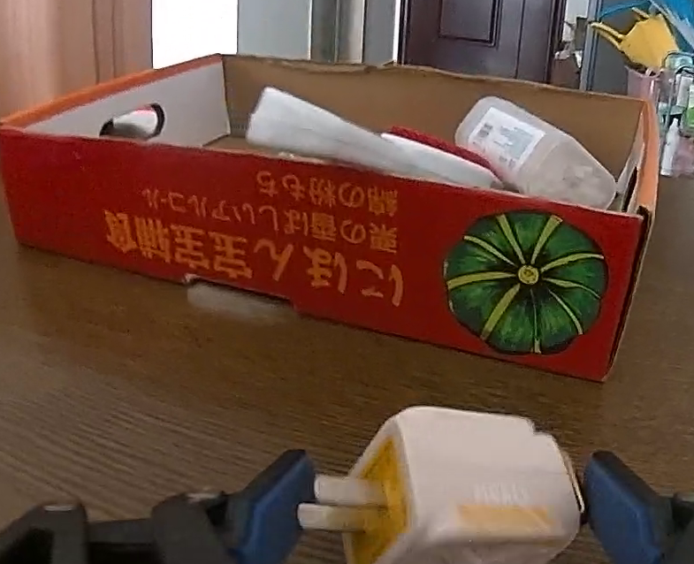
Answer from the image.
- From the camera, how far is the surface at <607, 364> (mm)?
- approx. 227 mm
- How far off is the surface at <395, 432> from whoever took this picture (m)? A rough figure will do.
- approx. 0.13 m
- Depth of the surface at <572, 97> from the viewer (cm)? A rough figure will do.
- approx. 39 cm
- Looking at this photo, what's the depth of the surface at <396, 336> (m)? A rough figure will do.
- approx. 0.26 m
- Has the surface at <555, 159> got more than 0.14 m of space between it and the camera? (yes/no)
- yes
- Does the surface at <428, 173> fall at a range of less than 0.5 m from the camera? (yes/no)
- yes
